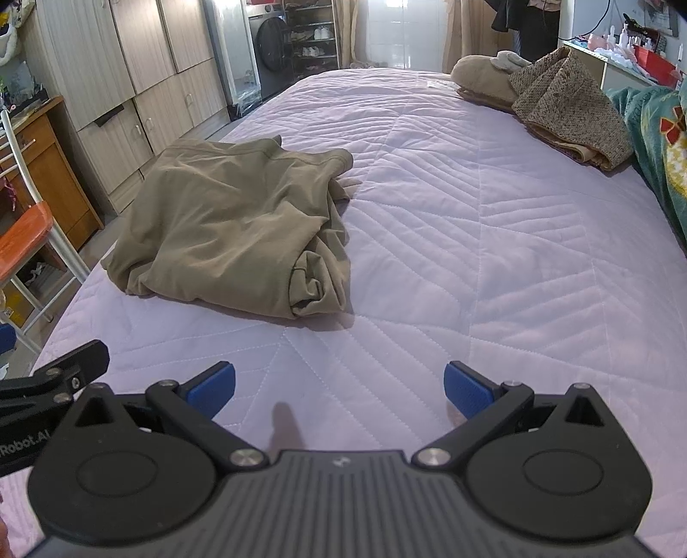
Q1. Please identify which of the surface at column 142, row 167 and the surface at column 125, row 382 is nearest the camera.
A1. surface at column 125, row 382

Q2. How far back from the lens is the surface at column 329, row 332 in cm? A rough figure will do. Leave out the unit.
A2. 23

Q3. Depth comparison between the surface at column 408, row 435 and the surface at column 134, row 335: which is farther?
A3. surface at column 134, row 335

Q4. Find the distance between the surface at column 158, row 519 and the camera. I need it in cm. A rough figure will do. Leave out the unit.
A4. 3

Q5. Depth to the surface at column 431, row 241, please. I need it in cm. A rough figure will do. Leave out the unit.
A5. 28

